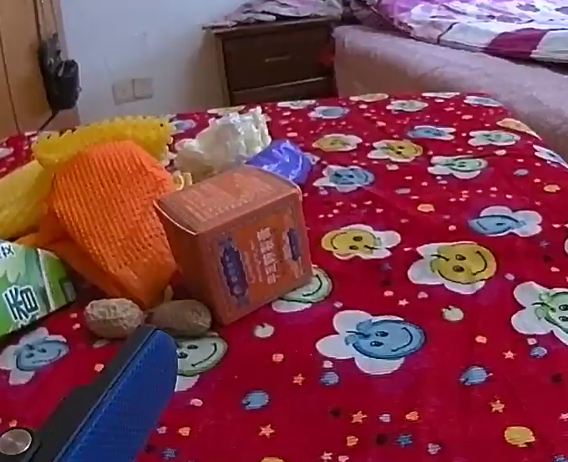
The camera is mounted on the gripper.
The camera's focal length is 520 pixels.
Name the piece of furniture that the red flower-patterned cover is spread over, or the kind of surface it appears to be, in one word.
Bed
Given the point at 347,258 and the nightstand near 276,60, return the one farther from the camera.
the nightstand near 276,60
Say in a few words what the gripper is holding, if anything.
Nothing visible
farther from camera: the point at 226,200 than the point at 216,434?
yes
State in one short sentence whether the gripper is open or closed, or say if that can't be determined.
It can't be determined, because only one blue-padded finger is clearly in view.
